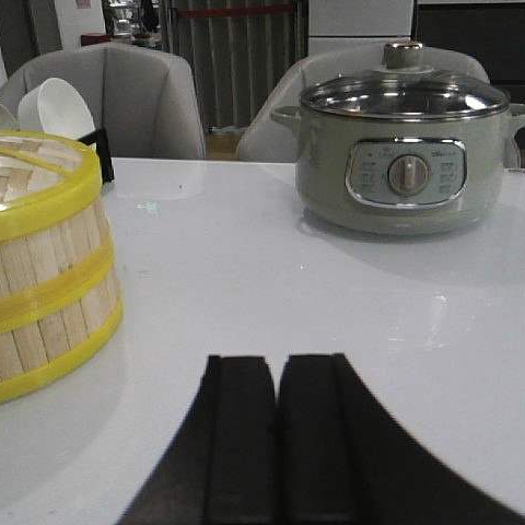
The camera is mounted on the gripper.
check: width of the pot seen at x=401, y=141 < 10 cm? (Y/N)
N
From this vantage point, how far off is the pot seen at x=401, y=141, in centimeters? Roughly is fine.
53 cm
